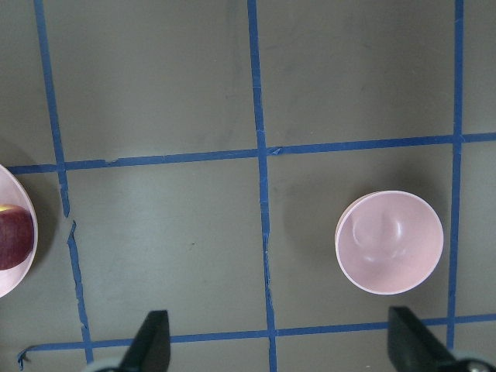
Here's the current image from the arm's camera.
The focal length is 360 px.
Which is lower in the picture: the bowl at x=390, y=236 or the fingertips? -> The fingertips
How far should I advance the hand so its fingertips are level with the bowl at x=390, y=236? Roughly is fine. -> Roughly 0.28 metres
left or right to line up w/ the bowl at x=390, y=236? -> Right
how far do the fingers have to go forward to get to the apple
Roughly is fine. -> Roughly 0.23 metres
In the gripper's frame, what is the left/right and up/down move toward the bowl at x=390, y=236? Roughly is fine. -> Right by 0.16 metres, down by 0.03 metres
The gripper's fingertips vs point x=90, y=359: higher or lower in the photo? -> Higher
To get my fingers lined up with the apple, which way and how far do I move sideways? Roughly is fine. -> Left by 0.27 metres
